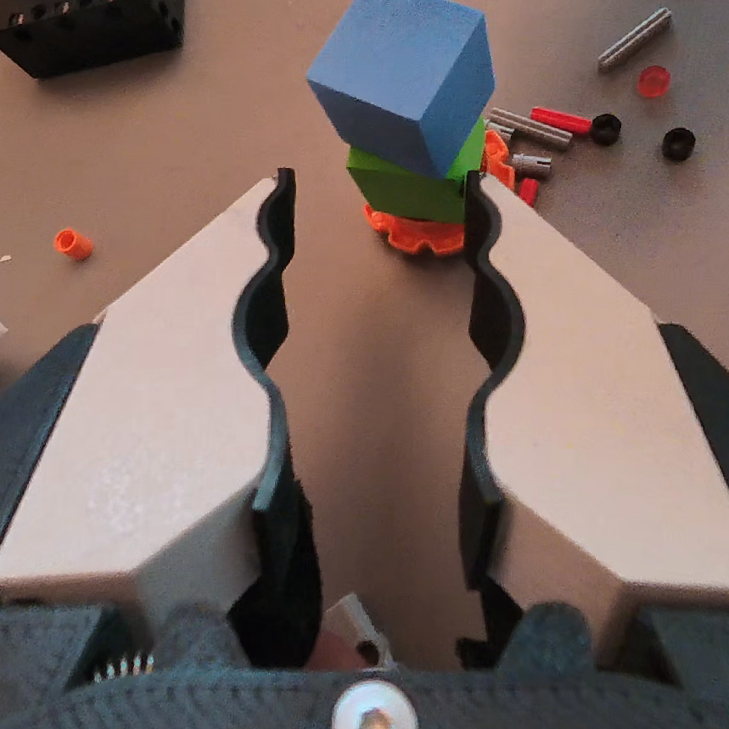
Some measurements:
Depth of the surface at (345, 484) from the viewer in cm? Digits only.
17.2
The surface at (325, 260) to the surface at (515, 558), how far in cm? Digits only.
12.4
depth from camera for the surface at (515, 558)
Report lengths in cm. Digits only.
7.4
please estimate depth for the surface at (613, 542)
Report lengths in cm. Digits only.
6.9
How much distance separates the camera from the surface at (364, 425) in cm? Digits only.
17.4
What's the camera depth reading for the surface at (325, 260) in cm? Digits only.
18.5
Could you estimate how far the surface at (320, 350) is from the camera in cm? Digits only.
18.1
